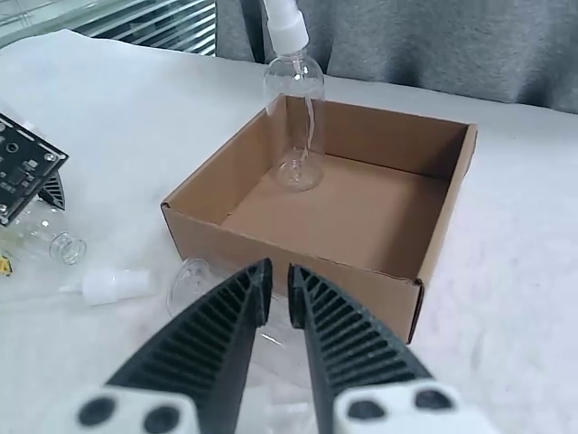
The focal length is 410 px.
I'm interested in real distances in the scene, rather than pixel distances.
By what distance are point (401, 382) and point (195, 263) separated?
0.210 meters

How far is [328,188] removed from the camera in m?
0.344

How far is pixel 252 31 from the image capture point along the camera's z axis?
53.4 centimetres

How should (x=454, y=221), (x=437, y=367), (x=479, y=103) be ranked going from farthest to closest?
(x=479, y=103), (x=454, y=221), (x=437, y=367)

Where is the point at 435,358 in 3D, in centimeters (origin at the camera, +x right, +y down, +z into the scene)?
(7.8, 8.0, 23.0)

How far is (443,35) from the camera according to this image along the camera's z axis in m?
0.421

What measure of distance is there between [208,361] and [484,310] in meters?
0.213

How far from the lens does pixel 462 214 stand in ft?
1.044

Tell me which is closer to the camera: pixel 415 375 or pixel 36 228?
pixel 415 375

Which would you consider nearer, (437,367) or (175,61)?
(437,367)

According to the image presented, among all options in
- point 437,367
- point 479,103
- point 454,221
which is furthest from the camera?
point 479,103

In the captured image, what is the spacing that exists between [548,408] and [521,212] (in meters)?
0.156

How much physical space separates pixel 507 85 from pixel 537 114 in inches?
1.72

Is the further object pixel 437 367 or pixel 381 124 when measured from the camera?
pixel 381 124

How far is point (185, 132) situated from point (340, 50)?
20.8 cm

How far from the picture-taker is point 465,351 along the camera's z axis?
0.233 meters

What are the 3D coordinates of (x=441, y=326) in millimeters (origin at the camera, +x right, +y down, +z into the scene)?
(87, 66, 245)

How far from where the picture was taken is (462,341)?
238mm

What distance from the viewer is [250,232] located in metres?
0.314

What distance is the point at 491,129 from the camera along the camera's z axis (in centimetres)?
40.9

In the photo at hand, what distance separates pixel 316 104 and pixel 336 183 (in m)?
0.070

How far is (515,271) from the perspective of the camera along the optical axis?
0.276 meters

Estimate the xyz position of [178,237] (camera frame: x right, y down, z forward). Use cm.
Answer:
(-7.9, 1.3, 27.1)
